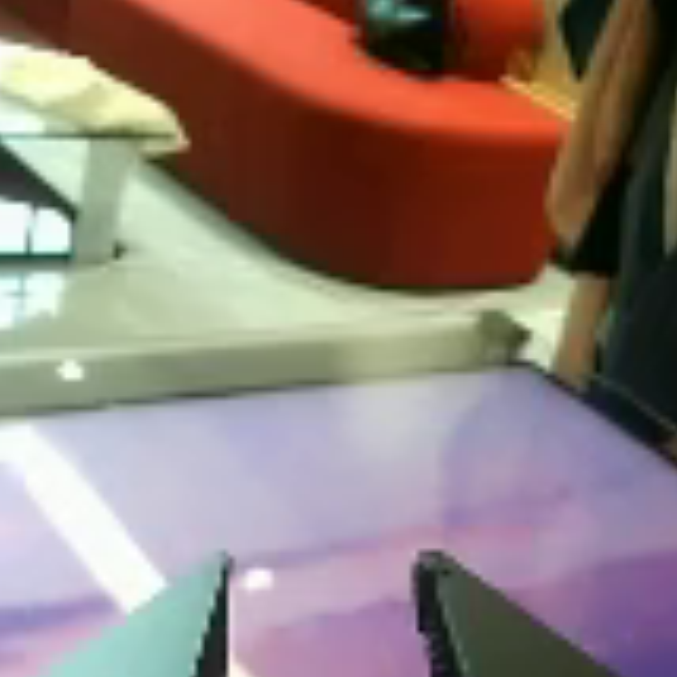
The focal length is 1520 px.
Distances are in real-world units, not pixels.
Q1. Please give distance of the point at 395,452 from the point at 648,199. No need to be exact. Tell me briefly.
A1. Just about 387 mm.

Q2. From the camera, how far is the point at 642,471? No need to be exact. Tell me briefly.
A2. Around 1129 mm.

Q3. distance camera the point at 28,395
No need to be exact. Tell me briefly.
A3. It's about 1033 mm away.

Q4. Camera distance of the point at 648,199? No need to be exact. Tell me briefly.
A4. The camera is 1315 mm from the point at 648,199.

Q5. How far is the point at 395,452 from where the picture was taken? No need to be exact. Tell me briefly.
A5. Looks like 1072 mm.

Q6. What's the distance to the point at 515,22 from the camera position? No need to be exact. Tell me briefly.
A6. Roughly 3028 mm from the viewpoint.

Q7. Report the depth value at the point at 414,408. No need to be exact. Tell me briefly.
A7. It's 1145 mm away.

